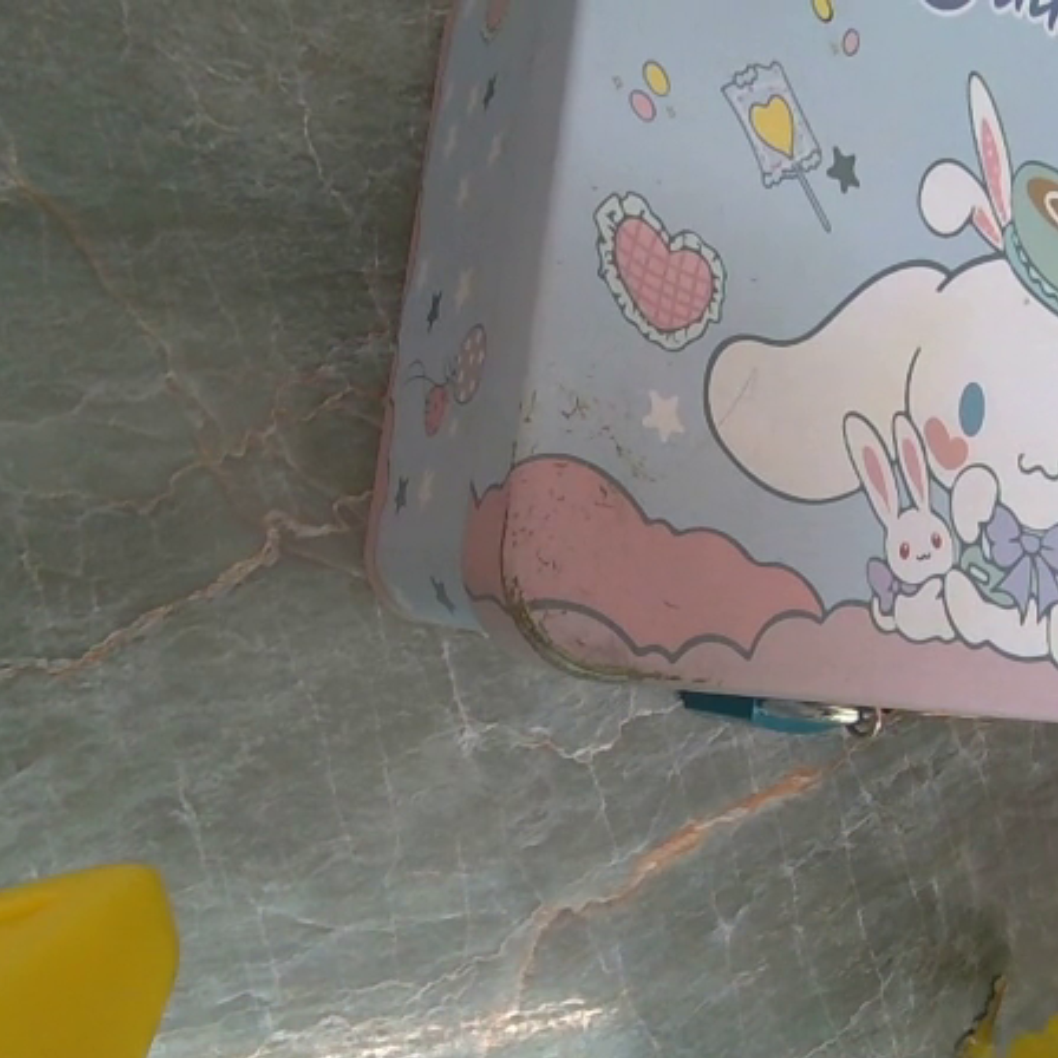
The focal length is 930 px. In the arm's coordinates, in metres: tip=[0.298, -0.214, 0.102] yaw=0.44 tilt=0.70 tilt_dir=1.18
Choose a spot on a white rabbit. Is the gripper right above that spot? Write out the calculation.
White rabbit: pixel (912, 567)
Going straight down, the gripper lands at: (376, 760)
Gap right in the picture ≈ 0.057 m
Gap up in the picture ≈ 0.034 m
Picture right, in the arm's axes = (cos(yaw), sin(yaw)) = (cos(0.44), sin(0.44)) = (0.905, 0.426)
Picture up, in the arm's axes = (-sin(yaw), cos(yaw)) = (-0.426, 0.905)
Move = gap right * picture right + gap up * picture up = 0.057 * (0.905, 0.426) + 0.034 * (-0.426, 0.905) = (0.037, 0.055) m
Goal = tip + move = (0.298, -0.214) + (0.037, 0.055) = (0.335, -0.159) m
Length of the move = sqrt(0.037^2 + 0.055^2) = 0.066 m
Lined up (within 0.02 m)? 0.066 >= 0.02, so no
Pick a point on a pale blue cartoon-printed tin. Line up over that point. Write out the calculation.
Pale blue cartoon-printed tin: pixel (860, 348)
Going straight down, the gripper lands at: (376, 760)
Gap right in the picture ≈ 0.046 m
Gap up in the picture ≈ 0.066 m
Picture right, in the arm's axes = (cos(yaw), sin(yaw)) = (cos(0.44), sin(0.44)) = (0.905, 0.426)
Picture up, in the arm's axes = (-sin(yaw), cos(yaw)) = (-0.426, 0.905)
Move = gap right * picture right + gap up * picture up = 0.046 * (0.905, 0.426) + 0.066 * (-0.426, 0.905) = (0.014, 0.079) m
Goal = tip + move = (0.298, -0.214) + (0.014, 0.079) = (0.312, -0.135) m
Length of the move = sqrt(0.014^2 + 0.079^2) = 0.080 m
Lined up already (within 0.02 m)? 0.080 >= 0.02, so no
